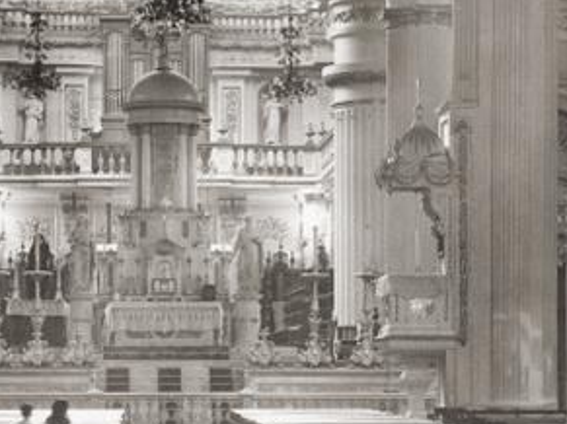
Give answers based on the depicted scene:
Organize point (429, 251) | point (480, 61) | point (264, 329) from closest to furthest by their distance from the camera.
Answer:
point (480, 61), point (429, 251), point (264, 329)

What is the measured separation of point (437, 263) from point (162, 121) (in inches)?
353

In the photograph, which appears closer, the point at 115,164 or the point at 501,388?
the point at 501,388

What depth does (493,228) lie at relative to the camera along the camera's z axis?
20.9 m

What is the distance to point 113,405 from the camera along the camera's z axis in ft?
93.4

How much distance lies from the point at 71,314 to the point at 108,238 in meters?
2.47

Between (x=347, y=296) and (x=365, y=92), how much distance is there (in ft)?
10.00

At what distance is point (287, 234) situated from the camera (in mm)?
45114

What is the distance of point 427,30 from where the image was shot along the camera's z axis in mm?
27691

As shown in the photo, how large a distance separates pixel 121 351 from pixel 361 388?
156 inches

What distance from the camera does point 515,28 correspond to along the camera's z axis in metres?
21.2

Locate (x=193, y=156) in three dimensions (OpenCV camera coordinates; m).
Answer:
(-1.31, -0.81, 31.96)

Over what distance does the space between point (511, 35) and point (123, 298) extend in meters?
11.5

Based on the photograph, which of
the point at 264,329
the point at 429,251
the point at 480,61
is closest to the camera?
the point at 480,61

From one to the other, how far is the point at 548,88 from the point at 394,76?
277 inches

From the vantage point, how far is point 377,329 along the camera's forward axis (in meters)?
30.3

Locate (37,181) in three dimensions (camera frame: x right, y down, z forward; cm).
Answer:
(-492, -60, 4375)

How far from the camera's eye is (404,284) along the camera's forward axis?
71.2ft

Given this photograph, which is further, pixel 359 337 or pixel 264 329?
pixel 264 329

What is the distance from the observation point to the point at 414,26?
27702 millimetres

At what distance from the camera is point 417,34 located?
91.1ft

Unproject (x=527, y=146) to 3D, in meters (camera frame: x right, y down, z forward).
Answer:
(2.34, -0.63, 21.01)

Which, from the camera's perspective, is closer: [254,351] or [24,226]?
[254,351]
